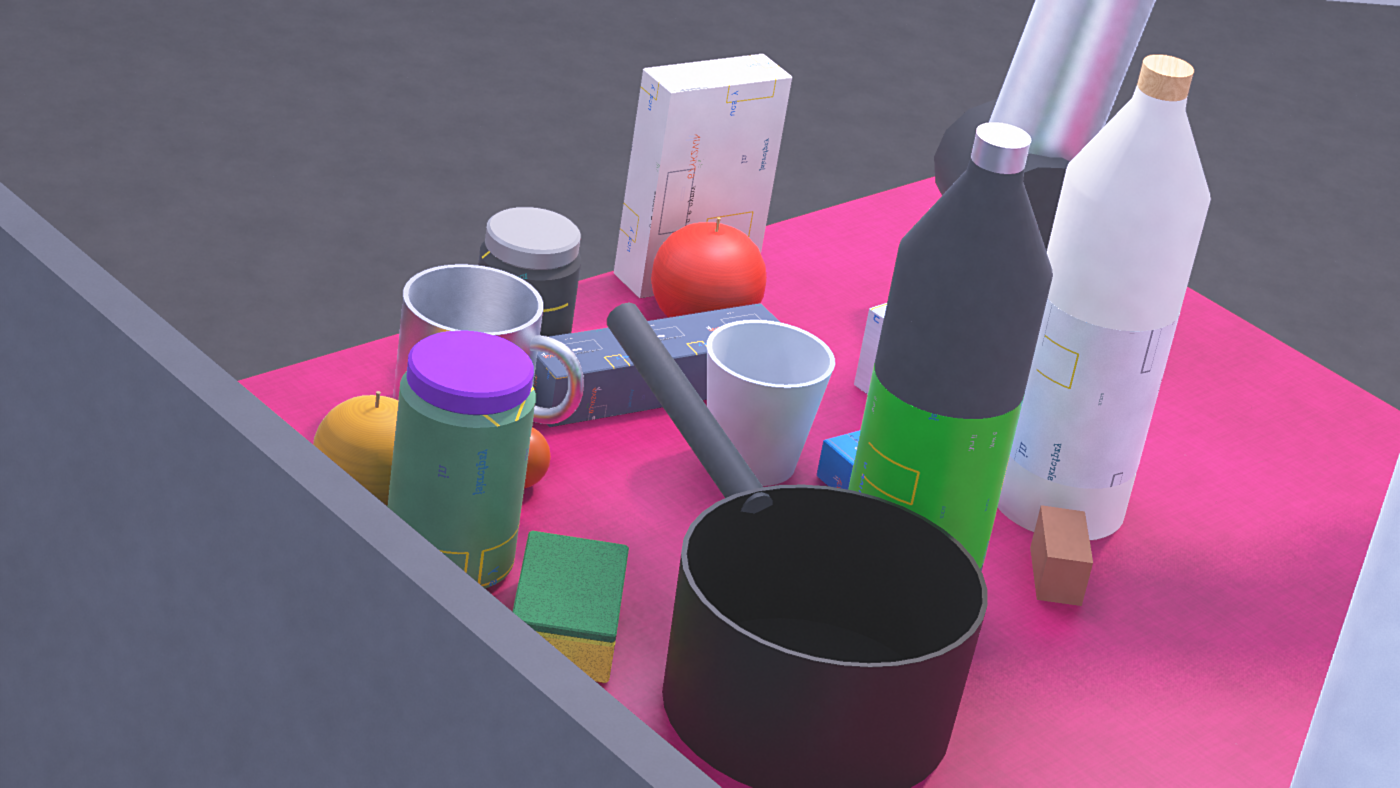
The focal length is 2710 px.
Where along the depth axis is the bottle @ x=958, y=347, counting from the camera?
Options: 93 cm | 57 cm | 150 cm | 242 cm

150 cm

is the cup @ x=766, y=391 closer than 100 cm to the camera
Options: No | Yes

No

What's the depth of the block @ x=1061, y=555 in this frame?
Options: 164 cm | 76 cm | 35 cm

164 cm

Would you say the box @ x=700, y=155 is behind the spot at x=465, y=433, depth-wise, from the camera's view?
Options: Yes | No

Yes

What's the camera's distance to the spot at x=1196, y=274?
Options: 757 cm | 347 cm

347 cm

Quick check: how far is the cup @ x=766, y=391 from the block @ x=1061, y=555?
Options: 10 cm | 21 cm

21 cm

